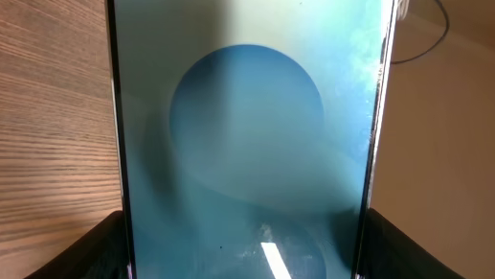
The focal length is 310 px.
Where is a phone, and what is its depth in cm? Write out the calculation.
Position in the image: (250, 25)
Edges: (116, 116), (380, 116)
Size in the image = 380 − 116 = 264 px
True size ≈ 6.8 cm
Distance = focal length × true size / size in the image = 310 × 6.8 / 264 = 8.0 cm
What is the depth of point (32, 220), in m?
0.29
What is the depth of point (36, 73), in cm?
21.5
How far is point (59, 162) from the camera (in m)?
0.27
